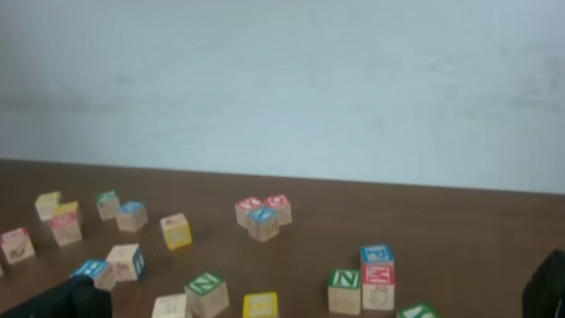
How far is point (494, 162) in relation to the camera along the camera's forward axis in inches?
22.83

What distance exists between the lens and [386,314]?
0.386 metres

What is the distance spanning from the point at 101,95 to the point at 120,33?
132 mm

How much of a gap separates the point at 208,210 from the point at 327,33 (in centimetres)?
31.7

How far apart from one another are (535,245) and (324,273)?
0.822 feet

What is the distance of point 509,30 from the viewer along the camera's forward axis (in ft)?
1.670

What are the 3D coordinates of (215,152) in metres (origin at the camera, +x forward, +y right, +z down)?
(0.733, -0.120, -0.011)

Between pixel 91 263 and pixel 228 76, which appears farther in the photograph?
pixel 228 76

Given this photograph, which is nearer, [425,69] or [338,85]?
[425,69]

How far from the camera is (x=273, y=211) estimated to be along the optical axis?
1.741 ft

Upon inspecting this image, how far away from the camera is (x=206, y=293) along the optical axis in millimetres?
396

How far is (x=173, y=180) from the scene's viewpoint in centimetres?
72.9

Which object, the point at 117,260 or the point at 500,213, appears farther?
the point at 500,213

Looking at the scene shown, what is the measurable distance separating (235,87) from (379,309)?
0.420m

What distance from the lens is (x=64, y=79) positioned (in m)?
0.780

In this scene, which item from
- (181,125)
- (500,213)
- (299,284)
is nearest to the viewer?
(299,284)

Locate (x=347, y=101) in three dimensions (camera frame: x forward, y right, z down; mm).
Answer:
(617, 100, -88)

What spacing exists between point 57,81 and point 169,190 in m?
0.328

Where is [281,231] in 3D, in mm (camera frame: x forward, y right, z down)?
(542, -1, 96)

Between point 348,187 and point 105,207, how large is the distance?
1.218 feet

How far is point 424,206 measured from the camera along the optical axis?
22.31 inches

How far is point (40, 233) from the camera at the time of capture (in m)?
0.596

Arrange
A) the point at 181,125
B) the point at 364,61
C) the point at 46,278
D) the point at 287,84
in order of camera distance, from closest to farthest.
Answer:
the point at 46,278 → the point at 364,61 → the point at 287,84 → the point at 181,125
